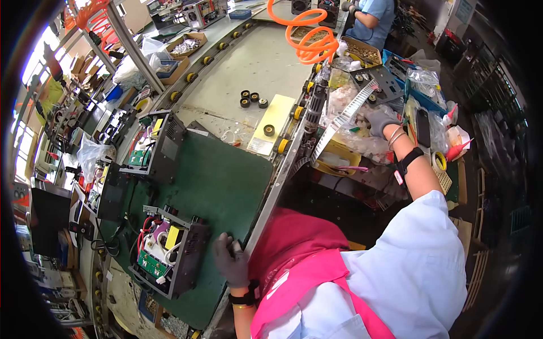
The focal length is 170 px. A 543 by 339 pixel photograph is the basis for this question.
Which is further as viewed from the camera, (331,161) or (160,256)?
(331,161)

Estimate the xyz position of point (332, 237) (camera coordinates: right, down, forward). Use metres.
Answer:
(0.180, 0.218, 0.471)

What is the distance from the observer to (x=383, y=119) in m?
0.378

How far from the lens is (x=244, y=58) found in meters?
0.787

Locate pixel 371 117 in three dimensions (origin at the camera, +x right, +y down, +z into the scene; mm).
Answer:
(269, -131, 405)

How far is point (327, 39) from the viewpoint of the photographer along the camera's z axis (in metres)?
0.258

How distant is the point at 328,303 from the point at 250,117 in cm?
61.5

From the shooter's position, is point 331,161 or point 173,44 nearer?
point 331,161

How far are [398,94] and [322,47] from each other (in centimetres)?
46.1

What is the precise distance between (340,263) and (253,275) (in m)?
0.295

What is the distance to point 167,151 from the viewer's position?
0.442m

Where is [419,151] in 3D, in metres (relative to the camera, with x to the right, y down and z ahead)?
(0.329, -0.034, 0.288)

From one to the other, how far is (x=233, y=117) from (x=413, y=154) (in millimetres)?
602

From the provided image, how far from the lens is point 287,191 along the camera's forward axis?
1132 millimetres

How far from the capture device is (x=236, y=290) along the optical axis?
12.90 inches

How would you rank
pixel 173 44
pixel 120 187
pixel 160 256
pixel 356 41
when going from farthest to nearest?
pixel 173 44 → pixel 356 41 → pixel 120 187 → pixel 160 256

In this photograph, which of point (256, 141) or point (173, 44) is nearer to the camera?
point (256, 141)

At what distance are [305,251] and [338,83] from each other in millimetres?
545

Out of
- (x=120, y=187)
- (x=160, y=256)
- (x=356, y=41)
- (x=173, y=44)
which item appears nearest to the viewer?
(x=160, y=256)

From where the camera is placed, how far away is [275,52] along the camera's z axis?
77.0 cm

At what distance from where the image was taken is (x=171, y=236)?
31.5cm

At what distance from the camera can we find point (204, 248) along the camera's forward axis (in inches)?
15.60

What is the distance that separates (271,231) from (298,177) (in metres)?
0.598
